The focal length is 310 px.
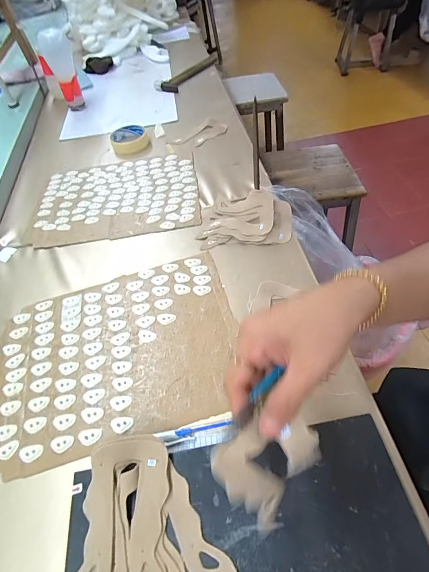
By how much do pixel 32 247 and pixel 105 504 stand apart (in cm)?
43.8

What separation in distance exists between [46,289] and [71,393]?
0.641ft

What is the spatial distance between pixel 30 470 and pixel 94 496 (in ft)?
0.335

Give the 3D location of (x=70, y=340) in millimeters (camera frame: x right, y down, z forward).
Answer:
(-197, 74, 428)

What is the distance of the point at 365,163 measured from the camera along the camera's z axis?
1.750m

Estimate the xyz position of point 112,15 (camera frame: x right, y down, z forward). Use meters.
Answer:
(-0.333, -0.884, 1.023)

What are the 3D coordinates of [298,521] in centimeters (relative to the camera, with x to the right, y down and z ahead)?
(7.3, 20.5, 27.3)

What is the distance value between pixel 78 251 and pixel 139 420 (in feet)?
1.045

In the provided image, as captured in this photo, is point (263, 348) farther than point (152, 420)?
No

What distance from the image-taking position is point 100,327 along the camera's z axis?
0.436m

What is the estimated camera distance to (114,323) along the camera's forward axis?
43.7 cm

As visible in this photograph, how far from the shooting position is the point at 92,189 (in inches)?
25.07

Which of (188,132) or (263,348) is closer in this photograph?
(263,348)

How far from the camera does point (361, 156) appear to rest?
1778 mm

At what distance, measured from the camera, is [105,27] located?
1.048 m

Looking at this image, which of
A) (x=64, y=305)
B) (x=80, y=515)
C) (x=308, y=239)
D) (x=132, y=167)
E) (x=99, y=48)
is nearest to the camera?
(x=80, y=515)

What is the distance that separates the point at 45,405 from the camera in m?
0.378

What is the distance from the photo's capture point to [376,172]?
67.17 inches

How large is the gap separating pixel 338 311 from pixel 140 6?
1541 mm

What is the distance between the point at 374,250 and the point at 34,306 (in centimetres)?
145.5

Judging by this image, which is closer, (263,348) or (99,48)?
(263,348)

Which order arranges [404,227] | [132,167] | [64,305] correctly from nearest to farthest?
[64,305]
[132,167]
[404,227]

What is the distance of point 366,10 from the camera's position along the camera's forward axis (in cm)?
209.9
